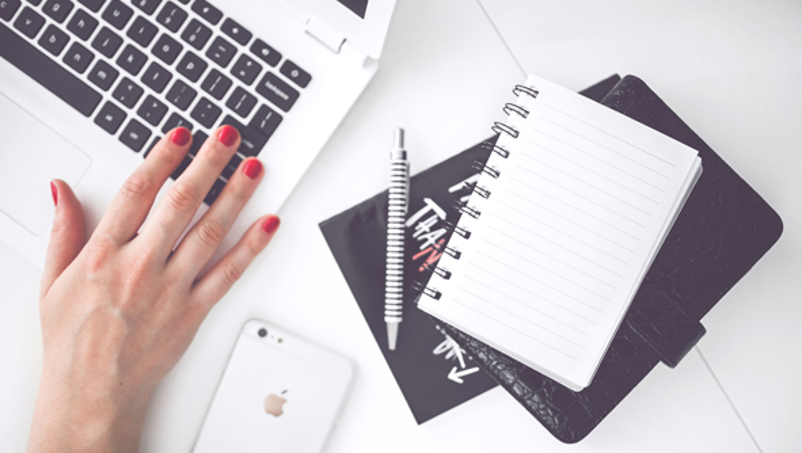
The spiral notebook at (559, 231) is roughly 105 millimetres across.
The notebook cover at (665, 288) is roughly 145 millimetres across.
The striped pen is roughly 10 millimetres across.
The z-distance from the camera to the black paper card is 355 millimetres.
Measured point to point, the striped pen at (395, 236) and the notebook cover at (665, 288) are 161 millimetres apart.
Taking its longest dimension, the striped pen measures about 135 millimetres.
